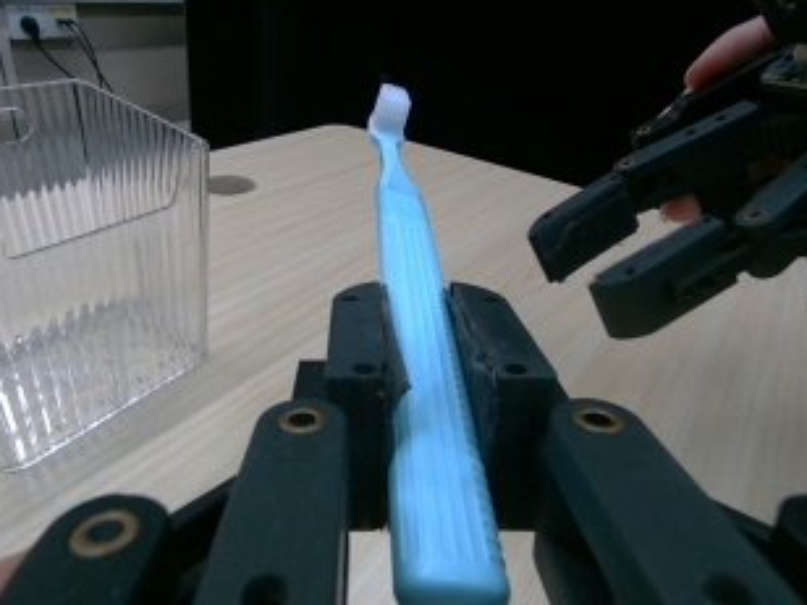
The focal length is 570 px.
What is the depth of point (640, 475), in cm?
6.1
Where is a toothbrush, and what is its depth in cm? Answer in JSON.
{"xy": [449, 561], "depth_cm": 6.4}
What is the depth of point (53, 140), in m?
0.258
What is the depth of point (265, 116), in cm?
146.3
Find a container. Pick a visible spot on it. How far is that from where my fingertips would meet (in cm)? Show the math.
Where the fingertips would meet: pixel (418, 328), depth ≈ 11.4 cm
Container: pixel (11, 197), depth ≈ 25.2 cm
Ahead = object depth − fingertip depth = 25.2 − 11.4 = 13.8 cm
Right of the fingertips ≈ -16.9 cm
Down from the fingertips ≈ -4.9 cm
Distance = √(ahead² + right² + down²) = √(13.8² + (-16.9)² + (-4.9)²) = 22.4 cm
